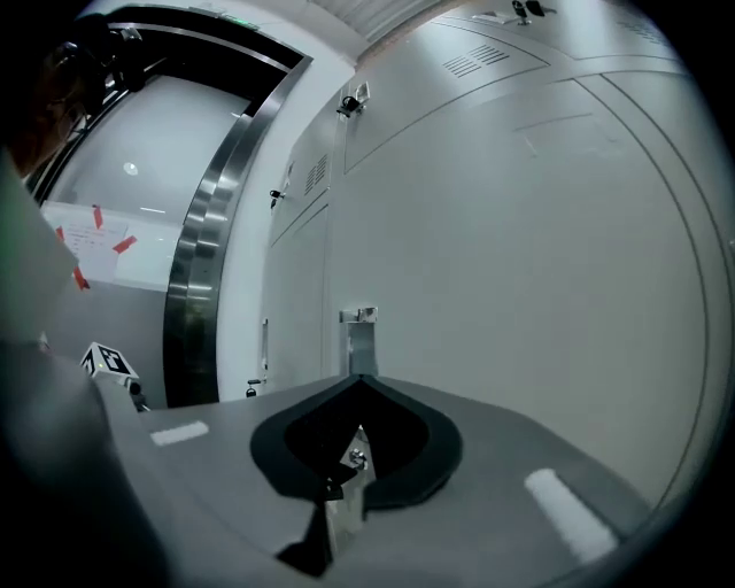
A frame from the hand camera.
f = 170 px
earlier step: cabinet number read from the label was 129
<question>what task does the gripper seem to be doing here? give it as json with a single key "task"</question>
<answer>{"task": "reaching toward or working on a metal latch on a pale cabinet door"}</answer>
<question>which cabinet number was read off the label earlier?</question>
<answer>the cabinet number read earlier was 129.</answer>
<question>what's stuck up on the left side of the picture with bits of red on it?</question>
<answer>a sheet of paper held by red tape</answer>
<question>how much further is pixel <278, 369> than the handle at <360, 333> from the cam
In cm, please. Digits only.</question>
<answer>12.5</answer>
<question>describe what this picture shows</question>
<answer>a fisheye view from a gripper with dark jaws facing pale grey cabinet doors with vents, keys and metal latches, with a metal-framed panel off to the left.</answer>
